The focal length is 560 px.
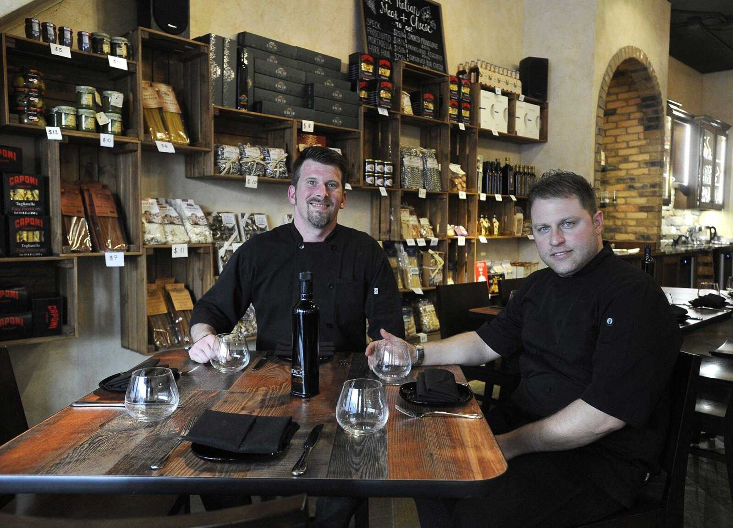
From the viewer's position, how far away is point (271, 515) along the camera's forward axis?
27.7 inches

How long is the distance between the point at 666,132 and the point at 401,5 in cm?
455

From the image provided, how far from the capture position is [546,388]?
179 centimetres

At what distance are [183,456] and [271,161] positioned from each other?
252cm

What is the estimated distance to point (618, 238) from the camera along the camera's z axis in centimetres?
705

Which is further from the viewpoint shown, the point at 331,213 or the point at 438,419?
the point at 331,213

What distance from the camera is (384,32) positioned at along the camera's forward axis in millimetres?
4344

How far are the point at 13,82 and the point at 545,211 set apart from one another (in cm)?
236

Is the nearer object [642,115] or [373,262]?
[373,262]

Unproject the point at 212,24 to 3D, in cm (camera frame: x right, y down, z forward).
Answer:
(-93, -146, 340)

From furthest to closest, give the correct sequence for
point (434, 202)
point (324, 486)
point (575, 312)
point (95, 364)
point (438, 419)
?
1. point (434, 202)
2. point (95, 364)
3. point (575, 312)
4. point (438, 419)
5. point (324, 486)

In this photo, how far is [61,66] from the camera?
2793 millimetres

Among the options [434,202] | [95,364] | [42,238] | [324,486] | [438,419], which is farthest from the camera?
[434,202]

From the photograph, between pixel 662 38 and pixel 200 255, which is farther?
pixel 662 38

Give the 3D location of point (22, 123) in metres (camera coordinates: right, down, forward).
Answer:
(-1.52, -0.62, 2.46)

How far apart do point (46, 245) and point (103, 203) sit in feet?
1.20

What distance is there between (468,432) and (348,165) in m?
2.97

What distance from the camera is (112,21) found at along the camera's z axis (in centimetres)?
298

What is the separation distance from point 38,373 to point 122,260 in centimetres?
75

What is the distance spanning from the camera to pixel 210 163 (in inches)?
123

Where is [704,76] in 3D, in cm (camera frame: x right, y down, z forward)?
(597, -331, 988)

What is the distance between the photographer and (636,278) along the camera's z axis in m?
1.65

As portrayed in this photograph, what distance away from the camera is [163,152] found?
3.18 metres
